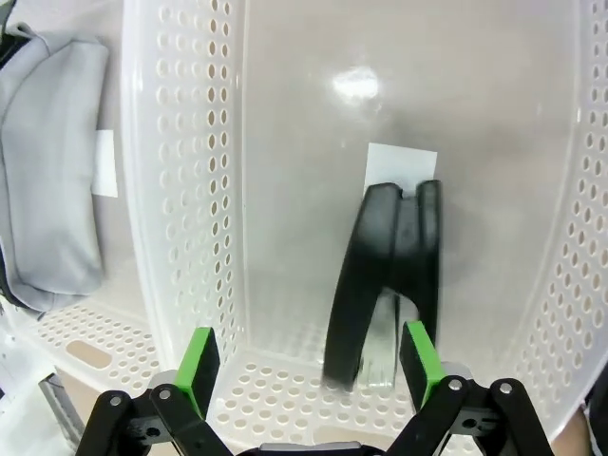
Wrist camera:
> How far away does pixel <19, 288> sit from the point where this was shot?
About 19.3 centimetres.
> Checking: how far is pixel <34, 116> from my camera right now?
16.0 centimetres.
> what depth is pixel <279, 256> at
20.8 centimetres, roughly.
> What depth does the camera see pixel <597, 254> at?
About 11.6 centimetres from the camera.
